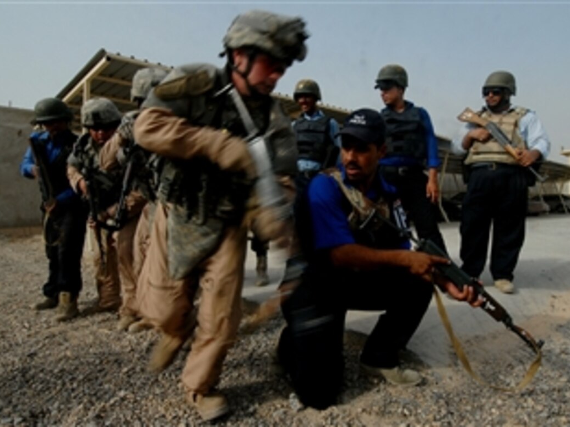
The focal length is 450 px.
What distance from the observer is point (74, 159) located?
11.4ft

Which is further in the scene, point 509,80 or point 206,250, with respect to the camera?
point 509,80

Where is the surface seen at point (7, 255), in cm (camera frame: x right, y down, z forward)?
(-434, 65, 710)

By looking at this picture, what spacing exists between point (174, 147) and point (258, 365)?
4.44 feet

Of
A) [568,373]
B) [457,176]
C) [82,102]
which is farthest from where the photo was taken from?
[457,176]

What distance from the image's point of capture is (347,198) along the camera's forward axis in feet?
7.26

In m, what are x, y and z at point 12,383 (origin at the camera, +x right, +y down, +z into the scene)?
(-1.37, 0.86, 2.29)

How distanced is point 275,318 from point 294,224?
1.56 m

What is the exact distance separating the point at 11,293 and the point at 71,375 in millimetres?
2552

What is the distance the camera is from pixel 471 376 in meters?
2.39

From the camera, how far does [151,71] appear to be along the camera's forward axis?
3374mm

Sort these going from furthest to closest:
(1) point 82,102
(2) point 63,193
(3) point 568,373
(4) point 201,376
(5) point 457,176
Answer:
(5) point 457,176 → (1) point 82,102 → (2) point 63,193 → (3) point 568,373 → (4) point 201,376

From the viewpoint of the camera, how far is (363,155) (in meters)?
2.21

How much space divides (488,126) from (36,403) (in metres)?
3.83

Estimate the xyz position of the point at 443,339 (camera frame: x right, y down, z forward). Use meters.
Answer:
(1.00, 0.80, 2.85)

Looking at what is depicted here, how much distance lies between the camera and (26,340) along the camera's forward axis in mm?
2963

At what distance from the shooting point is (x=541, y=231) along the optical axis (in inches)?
360

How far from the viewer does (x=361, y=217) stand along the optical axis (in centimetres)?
222

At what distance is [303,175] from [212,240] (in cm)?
236

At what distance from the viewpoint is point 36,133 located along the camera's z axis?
148 inches

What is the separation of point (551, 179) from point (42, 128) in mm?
24020

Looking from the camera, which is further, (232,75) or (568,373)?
(568,373)

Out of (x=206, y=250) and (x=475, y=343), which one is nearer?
(x=206, y=250)
